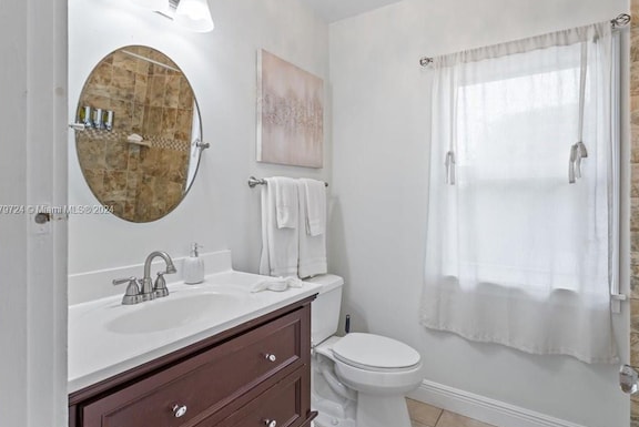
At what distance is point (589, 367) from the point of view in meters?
1.65

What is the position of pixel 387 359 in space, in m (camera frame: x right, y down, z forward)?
(0.33, 0.70, 1.69)

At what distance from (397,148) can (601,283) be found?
123cm

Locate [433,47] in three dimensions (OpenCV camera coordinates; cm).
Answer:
(66, -97, 202)

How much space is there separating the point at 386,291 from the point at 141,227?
4.83ft

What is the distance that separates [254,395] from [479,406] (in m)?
1.45

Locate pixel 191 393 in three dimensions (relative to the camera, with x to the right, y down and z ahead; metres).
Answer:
(-0.32, 0.46, 0.91)

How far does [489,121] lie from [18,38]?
1.93 meters

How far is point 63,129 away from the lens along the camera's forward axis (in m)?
0.40

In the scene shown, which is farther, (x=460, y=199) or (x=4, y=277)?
(x=460, y=199)

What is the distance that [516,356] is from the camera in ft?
5.98

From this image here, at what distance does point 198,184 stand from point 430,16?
64.4 inches

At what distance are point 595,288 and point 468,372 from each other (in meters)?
0.78

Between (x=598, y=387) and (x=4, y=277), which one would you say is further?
(x=598, y=387)

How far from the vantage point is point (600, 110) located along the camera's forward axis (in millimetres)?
1571

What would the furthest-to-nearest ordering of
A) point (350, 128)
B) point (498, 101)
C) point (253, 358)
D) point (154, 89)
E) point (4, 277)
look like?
point (350, 128)
point (498, 101)
point (154, 89)
point (253, 358)
point (4, 277)

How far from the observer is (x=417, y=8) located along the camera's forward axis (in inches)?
81.3

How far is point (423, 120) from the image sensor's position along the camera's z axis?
2.06 meters

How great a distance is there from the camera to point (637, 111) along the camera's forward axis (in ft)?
4.91

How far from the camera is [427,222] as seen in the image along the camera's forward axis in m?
2.03

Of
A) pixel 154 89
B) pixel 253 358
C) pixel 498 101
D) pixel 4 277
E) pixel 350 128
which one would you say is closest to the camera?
pixel 4 277

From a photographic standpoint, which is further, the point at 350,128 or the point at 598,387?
the point at 350,128

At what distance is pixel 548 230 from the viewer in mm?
1695
